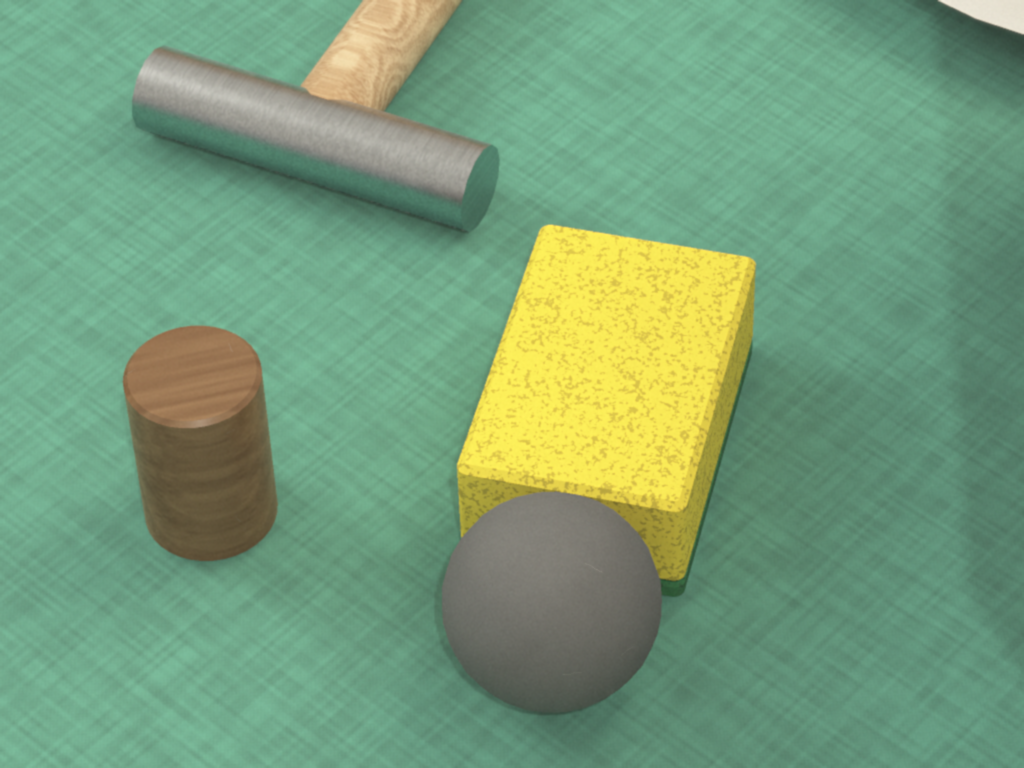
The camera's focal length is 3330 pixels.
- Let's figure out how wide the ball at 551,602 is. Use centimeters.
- 6 centimeters
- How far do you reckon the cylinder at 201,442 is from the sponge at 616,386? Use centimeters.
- 11 centimeters
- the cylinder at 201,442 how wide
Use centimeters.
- 4 centimeters
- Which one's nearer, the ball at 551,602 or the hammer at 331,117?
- the ball
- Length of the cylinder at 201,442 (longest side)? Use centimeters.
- 7 centimeters
